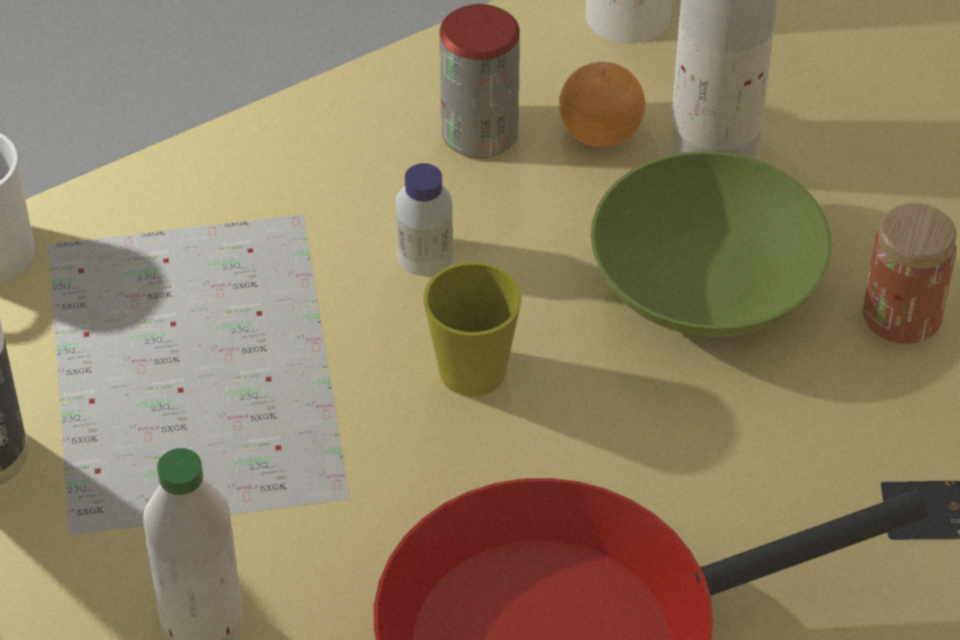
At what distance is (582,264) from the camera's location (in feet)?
6.813

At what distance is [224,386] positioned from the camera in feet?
6.537

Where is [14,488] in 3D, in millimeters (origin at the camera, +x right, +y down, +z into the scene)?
(-352, 127, 1928)

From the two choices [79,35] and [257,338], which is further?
[79,35]

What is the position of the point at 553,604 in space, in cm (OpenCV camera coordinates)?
(5.3, 20.7, 185.4)

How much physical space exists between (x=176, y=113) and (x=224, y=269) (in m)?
1.202

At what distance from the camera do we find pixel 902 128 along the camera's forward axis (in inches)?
85.76

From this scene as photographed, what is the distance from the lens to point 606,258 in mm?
2041

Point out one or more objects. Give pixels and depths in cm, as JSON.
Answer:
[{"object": "bowl", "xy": [710, 243], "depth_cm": 208.6}]

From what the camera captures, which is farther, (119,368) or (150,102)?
(150,102)

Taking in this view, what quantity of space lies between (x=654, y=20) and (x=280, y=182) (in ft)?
1.199

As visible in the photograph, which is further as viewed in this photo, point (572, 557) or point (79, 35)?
point (79, 35)

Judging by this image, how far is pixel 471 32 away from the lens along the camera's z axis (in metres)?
2.078

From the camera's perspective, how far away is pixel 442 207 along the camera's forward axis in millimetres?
2022

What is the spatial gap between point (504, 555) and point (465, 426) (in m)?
0.128

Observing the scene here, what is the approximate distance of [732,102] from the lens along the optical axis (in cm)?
206.4

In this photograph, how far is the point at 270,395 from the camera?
1987 mm

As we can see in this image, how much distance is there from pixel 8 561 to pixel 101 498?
85 millimetres
